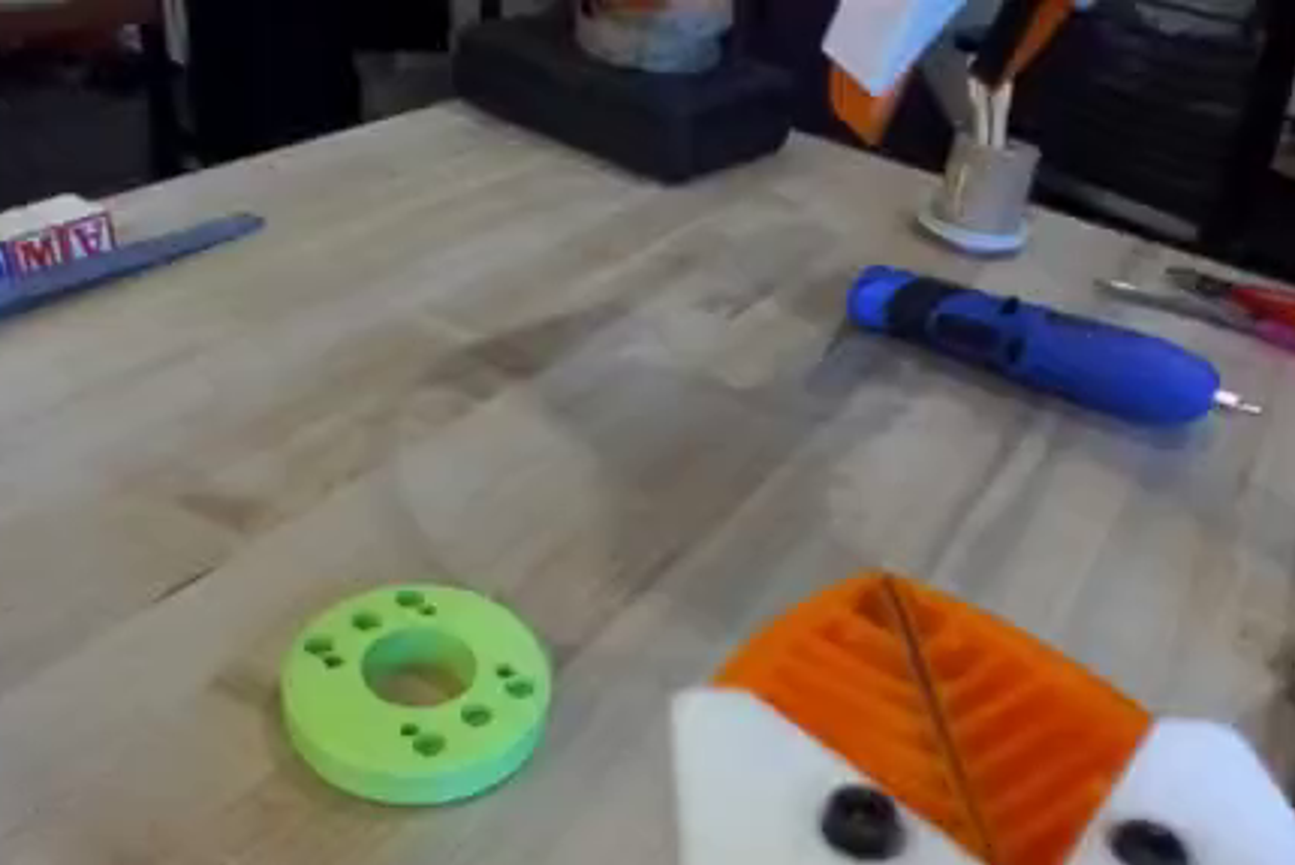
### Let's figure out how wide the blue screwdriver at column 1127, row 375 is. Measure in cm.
4.4 cm

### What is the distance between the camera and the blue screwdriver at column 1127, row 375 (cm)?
59.2 cm

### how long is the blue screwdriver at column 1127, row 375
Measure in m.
0.239 m

